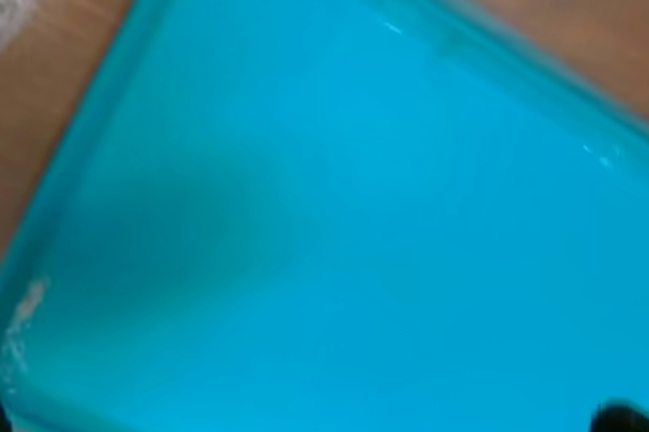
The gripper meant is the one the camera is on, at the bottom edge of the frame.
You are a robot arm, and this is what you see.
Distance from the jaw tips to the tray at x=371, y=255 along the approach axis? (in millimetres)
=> 224mm
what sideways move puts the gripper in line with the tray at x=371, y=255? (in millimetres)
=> 39mm to the right
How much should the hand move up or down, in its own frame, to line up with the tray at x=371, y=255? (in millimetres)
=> 100mm down
